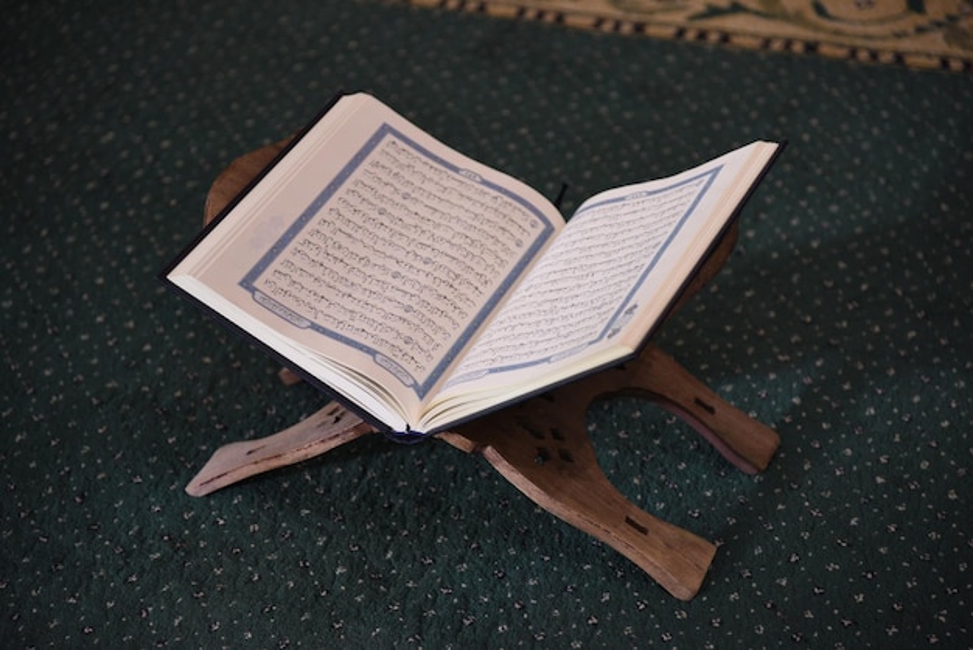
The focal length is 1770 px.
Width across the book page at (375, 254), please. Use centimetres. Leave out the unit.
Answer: 15.7
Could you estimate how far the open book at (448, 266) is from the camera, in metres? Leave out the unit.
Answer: 0.894
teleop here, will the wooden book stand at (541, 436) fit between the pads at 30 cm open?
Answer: Yes.
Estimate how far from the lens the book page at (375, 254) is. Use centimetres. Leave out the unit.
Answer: 89.1
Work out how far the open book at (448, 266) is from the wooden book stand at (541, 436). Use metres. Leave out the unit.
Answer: 0.097
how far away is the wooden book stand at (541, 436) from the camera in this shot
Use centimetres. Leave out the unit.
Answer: 88.9
